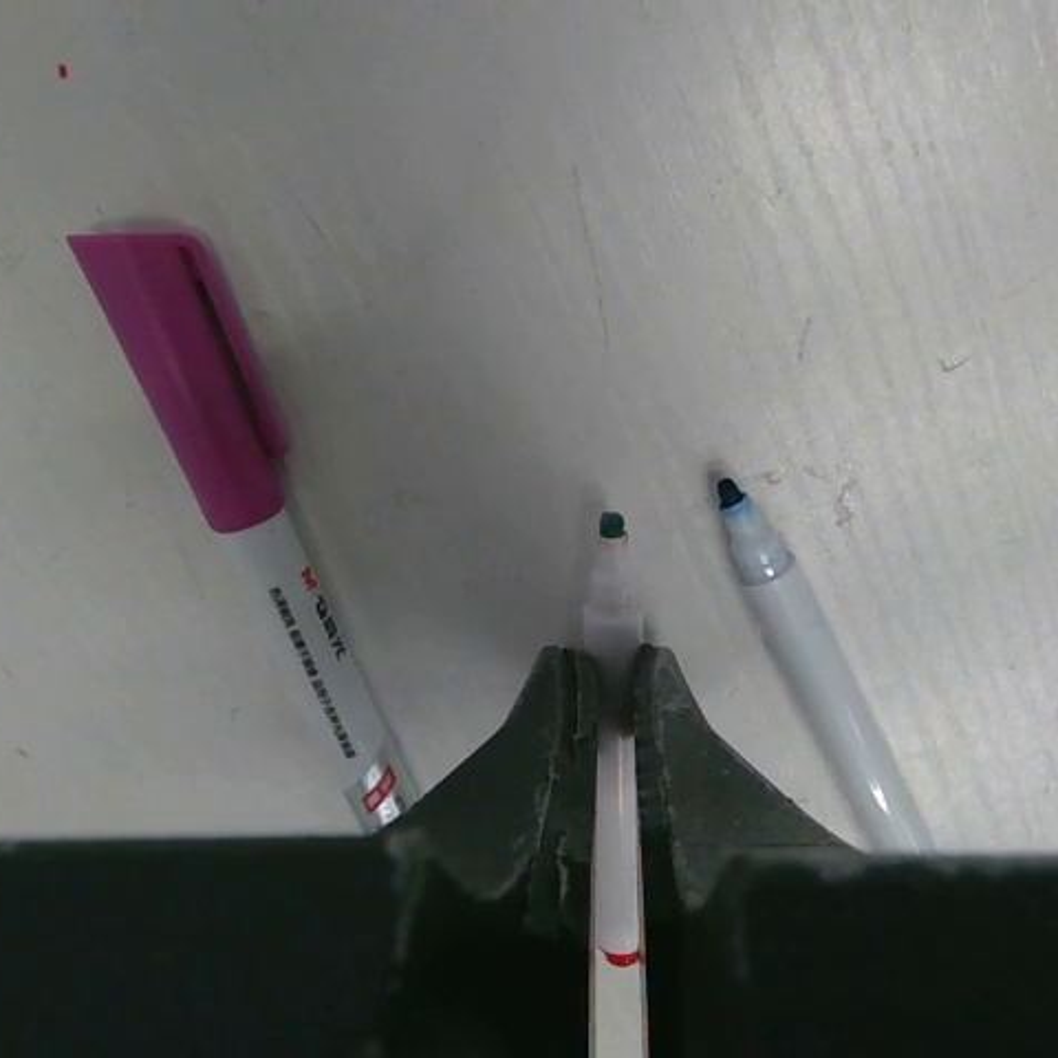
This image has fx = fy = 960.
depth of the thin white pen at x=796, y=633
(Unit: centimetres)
14.7 centimetres.
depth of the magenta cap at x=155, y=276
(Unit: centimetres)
11.9 centimetres.
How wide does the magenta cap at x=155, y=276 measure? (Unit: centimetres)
1.5 centimetres.
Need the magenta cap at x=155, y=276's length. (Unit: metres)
0.040 metres.
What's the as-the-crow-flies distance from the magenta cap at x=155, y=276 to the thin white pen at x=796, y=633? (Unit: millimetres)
101 millimetres.
